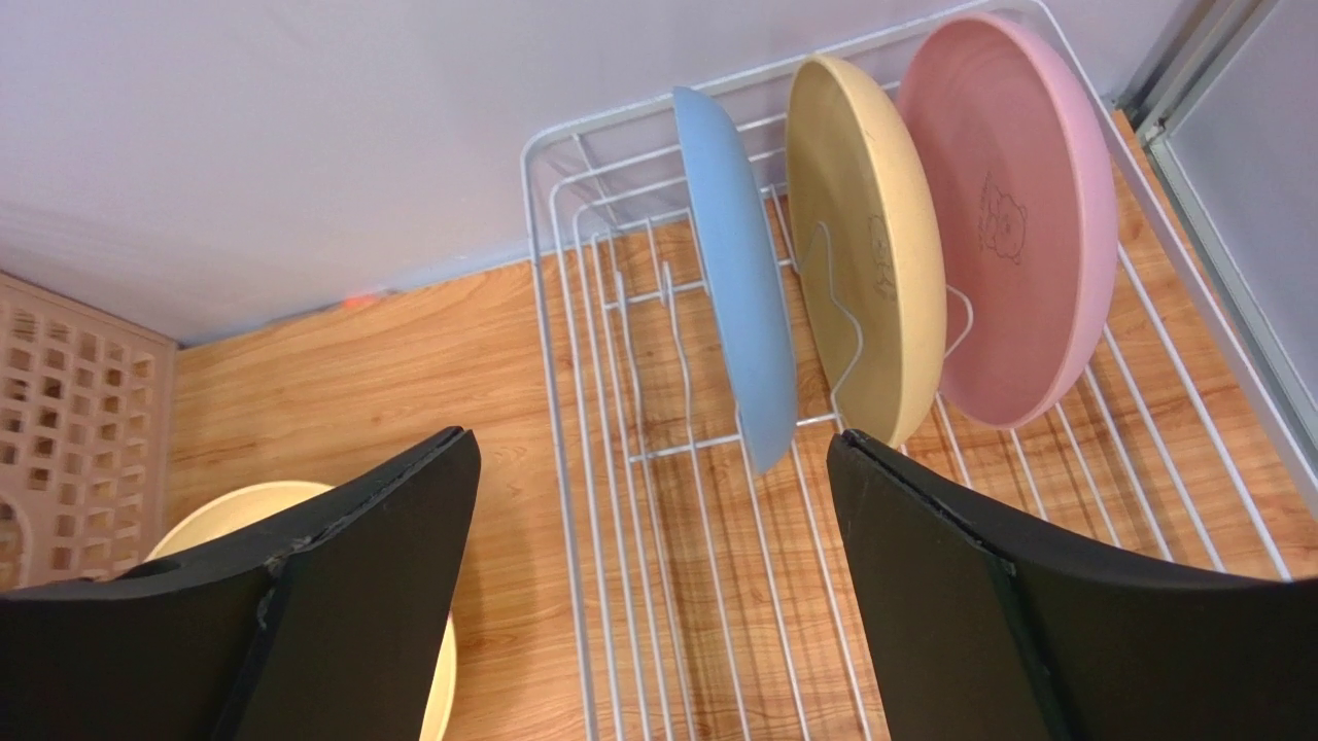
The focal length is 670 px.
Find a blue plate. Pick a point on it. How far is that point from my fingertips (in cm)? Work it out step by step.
Where the fingertips would meet: at (648, 444), depth ≈ 14.9 cm
Blue plate: at (742, 293), depth ≈ 26.0 cm
Forward = object depth − fingertip depth = 26.0 − 14.9 = 11.1 cm
Right of the fingertips ≈ 3.7 cm
Down from the fingertips ≈ -4.6 cm
Total distance = √(forward² + right² + down²) = √(11.1² + 3.7² + (-4.6)²) = 12.6 cm
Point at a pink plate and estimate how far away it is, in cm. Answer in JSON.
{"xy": [1013, 216], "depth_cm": 31.0}
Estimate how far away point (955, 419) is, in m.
0.401
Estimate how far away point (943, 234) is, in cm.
36.8
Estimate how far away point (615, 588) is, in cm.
41.1
